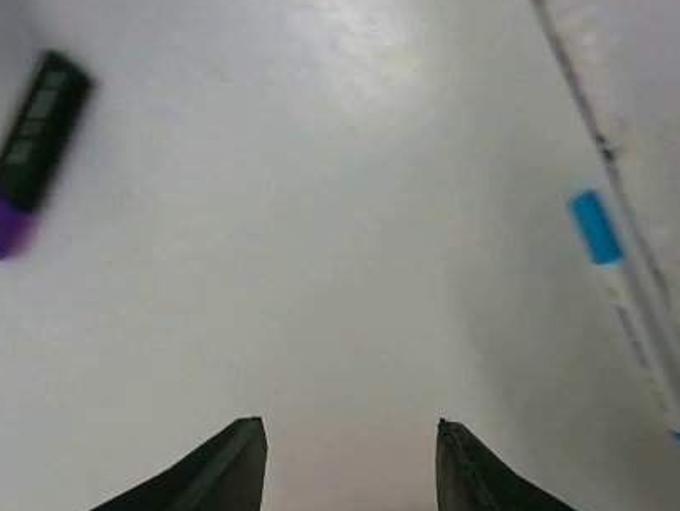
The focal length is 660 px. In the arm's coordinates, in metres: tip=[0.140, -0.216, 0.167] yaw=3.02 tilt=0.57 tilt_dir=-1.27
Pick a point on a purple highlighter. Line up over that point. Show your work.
Purple highlighter: at (29, 157)
Spot straight below the gripper: (448, 273)
Gap right in the image ≈ -0.190 m
Gap up in the image ≈ 0.050 m
Image right, in the arm's axes = (cos(yaw), sin(yaw)) = (cos(3.02), sin(3.02)) = (-0.993, 0.121)
Image up, in the arm's axes = (-sin(yaw), cos(yaw)) = (-0.121, -0.993)
Move = gap right × image right + gap up × image up = -0.190 × (-0.993, 0.121) + 0.050 × (-0.121, -0.993) = (0.183, -0.073) m
Goal = tip + move = (0.140, -0.216) + (0.183, -0.073) = (0.323, -0.289) m
Length of the move = √(0.183² + (-0.073)²) = 0.197 m
Lined up already (within 0.02 m)? 0.197 ≥ 0.02, so no
